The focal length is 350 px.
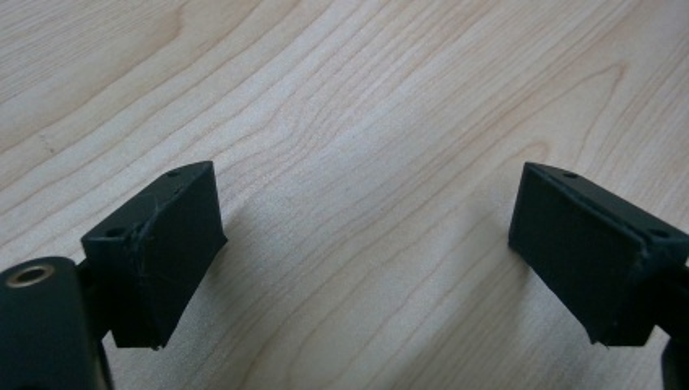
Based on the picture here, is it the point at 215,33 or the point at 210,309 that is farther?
the point at 215,33

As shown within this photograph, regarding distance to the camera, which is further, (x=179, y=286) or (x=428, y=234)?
(x=428, y=234)

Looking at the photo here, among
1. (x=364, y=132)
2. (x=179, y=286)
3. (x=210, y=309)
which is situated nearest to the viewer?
(x=179, y=286)

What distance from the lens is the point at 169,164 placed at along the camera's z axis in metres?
0.11

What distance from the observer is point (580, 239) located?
0.232ft

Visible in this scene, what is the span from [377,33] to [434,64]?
0.081 feet

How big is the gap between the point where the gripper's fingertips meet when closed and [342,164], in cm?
0.8

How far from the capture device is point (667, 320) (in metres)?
0.06

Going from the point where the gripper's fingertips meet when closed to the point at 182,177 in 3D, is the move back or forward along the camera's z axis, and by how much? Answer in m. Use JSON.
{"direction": "back", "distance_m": 0.026}

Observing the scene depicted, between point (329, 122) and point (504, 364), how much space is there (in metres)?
0.09

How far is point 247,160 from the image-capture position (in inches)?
4.41

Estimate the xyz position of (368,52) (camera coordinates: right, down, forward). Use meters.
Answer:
(0.009, -0.052, 0.129)

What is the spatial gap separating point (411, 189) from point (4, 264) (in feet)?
0.39

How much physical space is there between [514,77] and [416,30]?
0.04 m

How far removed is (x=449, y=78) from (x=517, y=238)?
60 millimetres

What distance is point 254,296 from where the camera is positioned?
97 mm

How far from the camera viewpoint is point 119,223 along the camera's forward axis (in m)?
0.06

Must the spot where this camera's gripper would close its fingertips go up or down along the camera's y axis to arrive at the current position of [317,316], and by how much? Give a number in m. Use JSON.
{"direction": "down", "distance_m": 0.037}

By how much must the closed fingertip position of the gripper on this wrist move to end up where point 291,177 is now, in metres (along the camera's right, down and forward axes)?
(-0.021, -0.001, 0.002)

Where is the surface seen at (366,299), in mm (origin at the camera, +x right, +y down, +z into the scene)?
(6, 29, 97)

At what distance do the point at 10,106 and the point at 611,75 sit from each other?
8.20 inches

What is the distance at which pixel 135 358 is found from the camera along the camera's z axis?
0.09 m

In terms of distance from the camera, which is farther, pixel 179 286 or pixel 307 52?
pixel 307 52

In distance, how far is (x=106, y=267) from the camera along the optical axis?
0.201 feet

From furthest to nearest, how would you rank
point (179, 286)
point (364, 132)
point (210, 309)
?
point (364, 132), point (210, 309), point (179, 286)

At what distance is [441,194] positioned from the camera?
0.11 m

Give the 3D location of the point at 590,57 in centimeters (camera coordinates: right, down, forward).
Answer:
(9.0, -5.1, 12.9)
